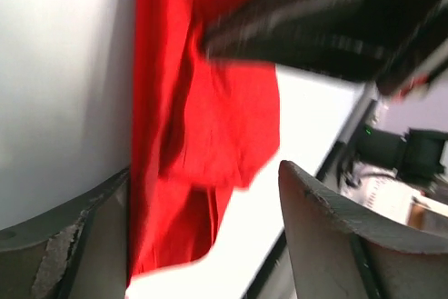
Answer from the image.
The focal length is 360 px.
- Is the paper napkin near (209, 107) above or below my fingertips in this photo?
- above
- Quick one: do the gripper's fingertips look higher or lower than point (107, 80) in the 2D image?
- lower
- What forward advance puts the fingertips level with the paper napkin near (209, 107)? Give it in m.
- 0.038m
